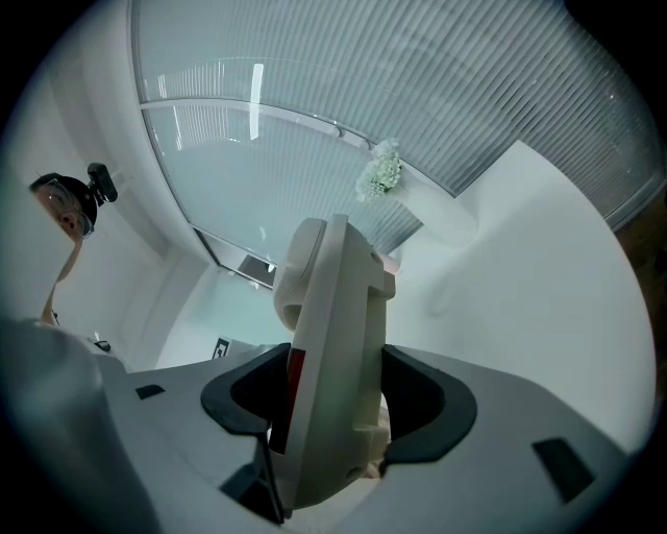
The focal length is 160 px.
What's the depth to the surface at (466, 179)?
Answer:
37cm
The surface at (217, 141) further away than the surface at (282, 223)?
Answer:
no
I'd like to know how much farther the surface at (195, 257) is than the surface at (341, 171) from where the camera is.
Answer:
129cm
